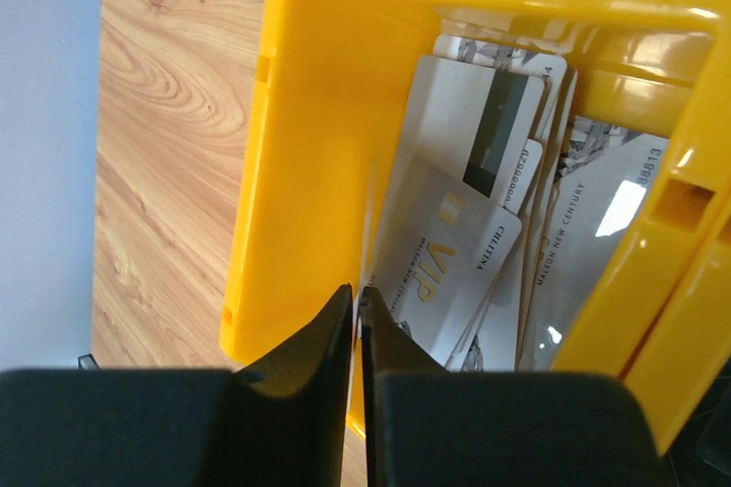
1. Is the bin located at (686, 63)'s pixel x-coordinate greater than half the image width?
yes
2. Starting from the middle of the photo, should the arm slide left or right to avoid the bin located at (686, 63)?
left
